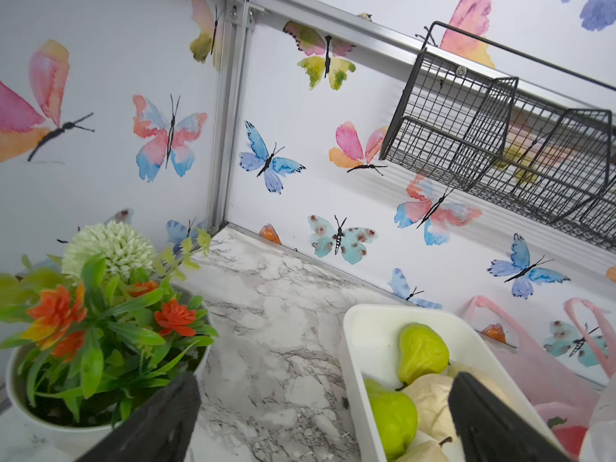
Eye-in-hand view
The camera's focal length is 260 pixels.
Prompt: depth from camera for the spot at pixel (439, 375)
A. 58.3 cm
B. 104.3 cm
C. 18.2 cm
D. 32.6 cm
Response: D.

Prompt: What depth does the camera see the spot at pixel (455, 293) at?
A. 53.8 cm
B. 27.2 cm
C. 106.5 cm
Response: A.

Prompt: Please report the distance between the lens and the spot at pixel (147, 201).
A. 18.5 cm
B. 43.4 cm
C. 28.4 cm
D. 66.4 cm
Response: B.

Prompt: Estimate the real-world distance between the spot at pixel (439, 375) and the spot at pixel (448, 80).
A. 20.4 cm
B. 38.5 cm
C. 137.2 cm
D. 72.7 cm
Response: B.

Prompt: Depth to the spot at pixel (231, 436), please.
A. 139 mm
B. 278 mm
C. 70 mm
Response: B.

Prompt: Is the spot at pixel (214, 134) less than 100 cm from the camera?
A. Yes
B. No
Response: A.

